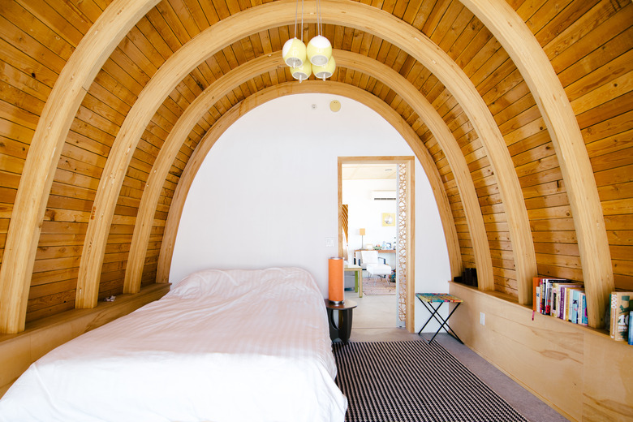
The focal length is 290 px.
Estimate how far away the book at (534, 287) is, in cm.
241.8
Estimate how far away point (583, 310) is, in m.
2.061
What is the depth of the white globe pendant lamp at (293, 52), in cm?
183.0
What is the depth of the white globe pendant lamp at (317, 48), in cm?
182.9
